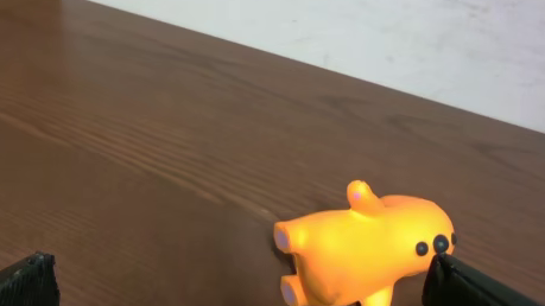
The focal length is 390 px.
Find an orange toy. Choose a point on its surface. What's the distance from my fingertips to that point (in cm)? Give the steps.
Where the fingertips would meet: pixel (232, 275), depth ≈ 9.5 cm
Orange toy: pixel (363, 246), depth ≈ 24.5 cm
Ahead = object depth - fingertip depth = 24.5 - 9.5 = 15.0 cm
Right of the fingertips ≈ 8.2 cm
Down from the fingertips ≈ 3.4 cm
Straight-line distance = sqrt(ahead^2 + right^2 + down^2) = sqrt(15.0^2 + 8.2^2 + 3.4^2) = 17.4 cm
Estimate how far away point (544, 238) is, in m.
0.372
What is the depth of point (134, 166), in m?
0.363
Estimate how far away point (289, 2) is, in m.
0.579
